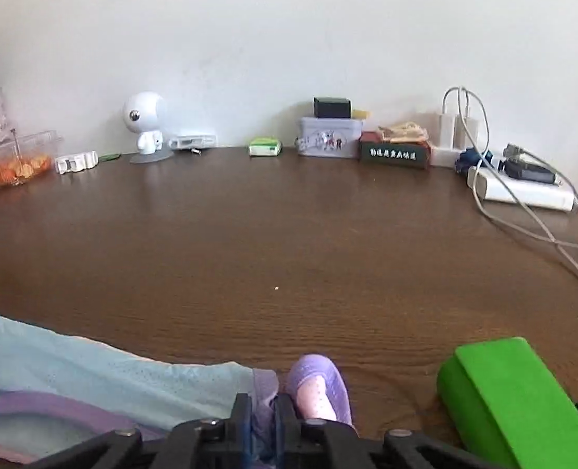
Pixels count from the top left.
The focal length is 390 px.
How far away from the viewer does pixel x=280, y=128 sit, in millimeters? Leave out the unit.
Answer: 714
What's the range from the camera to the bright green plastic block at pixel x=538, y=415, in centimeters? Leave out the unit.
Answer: 12.6
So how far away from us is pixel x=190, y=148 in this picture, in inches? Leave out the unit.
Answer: 28.4
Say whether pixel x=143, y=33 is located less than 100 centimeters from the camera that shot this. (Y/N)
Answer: Y
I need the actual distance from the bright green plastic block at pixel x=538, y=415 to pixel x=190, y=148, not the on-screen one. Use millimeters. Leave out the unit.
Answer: 704
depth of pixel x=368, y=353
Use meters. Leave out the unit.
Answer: 0.209
